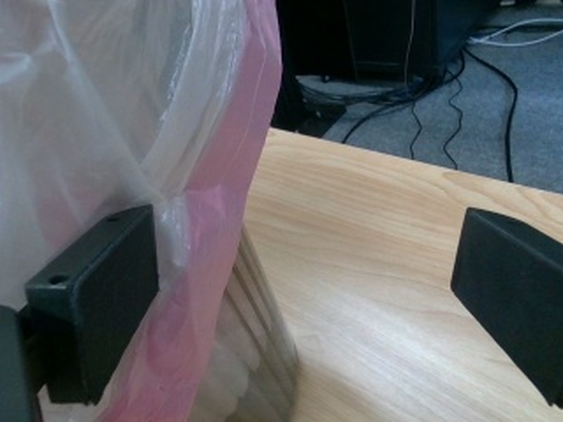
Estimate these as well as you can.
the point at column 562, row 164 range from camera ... 42 in
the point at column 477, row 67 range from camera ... 58 in
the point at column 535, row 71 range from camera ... 54 in
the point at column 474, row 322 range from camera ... 9 in
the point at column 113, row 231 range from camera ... 3 in
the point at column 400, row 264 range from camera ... 11 in
